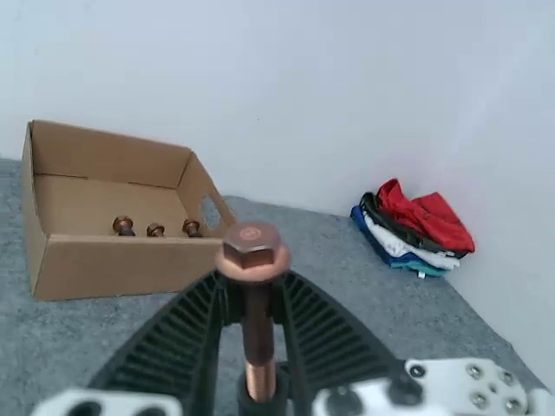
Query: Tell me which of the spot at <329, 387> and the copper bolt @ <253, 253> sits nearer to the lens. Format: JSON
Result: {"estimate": "spot at <329, 387>"}
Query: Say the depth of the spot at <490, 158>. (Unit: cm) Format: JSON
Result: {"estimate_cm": 71.7}
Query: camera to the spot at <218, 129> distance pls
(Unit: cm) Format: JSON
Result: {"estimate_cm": 55.5}
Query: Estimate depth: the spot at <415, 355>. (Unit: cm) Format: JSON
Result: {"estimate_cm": 50.2}
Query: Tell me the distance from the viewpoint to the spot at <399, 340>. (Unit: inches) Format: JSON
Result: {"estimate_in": 20.1}
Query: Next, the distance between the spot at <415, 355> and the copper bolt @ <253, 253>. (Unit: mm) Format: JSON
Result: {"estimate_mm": 470}
